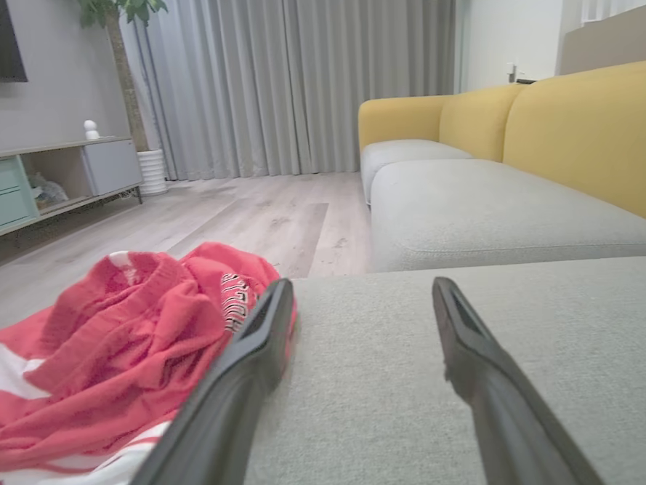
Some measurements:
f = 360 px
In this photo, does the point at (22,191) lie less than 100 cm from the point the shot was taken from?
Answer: nope
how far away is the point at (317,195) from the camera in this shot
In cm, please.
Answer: 270.0 cm
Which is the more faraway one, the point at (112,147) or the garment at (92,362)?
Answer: the point at (112,147)
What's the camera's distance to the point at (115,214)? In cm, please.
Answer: 259.5 cm
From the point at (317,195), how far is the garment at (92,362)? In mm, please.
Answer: 2532 mm
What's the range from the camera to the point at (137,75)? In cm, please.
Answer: 355.5 cm
